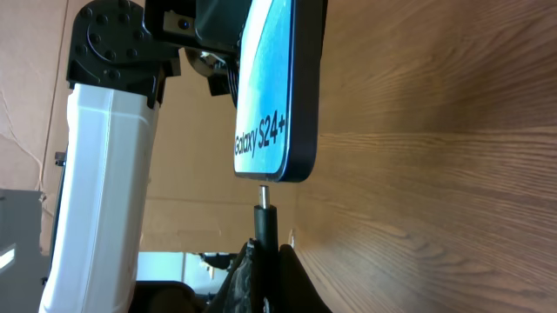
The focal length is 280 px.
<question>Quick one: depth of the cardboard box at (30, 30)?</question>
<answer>68.1 cm, roughly.</answer>
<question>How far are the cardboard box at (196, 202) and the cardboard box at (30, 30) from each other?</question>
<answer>Roughly 58.5 cm in a straight line.</answer>
